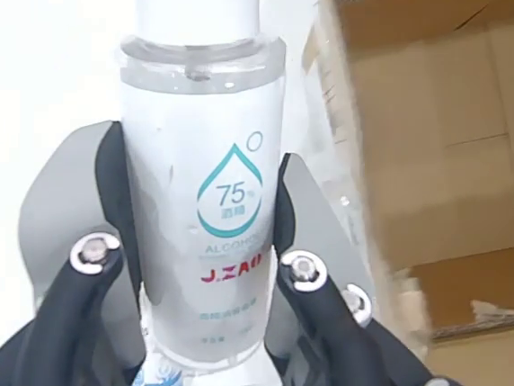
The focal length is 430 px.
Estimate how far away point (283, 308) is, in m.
0.093
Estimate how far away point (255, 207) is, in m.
0.110
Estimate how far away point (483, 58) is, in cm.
39.2
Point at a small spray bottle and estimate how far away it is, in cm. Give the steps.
Position in the image: (203, 81)
Edges: (122, 64), (284, 64)
Span in the image = 284 - 122 = 162 px
Physical span ~ 3.8 cm
Depth = focal length * physical span / span in the image = 430 * 3.8 / 162 = 10.1 cm
